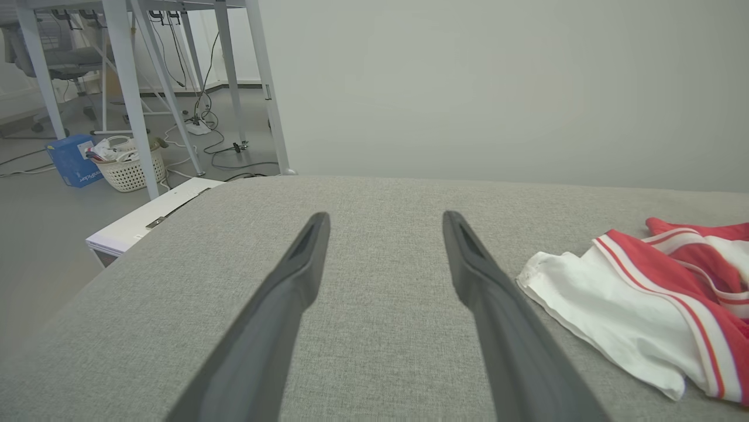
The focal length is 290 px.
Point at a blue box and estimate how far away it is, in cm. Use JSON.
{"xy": [76, 167], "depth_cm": 116.8}
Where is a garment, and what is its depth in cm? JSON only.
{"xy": [648, 296], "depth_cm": 20.6}
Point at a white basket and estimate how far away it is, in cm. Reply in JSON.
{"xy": [123, 173], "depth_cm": 111.9}
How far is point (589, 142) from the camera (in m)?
0.59
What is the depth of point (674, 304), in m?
0.20
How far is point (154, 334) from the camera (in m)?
0.23
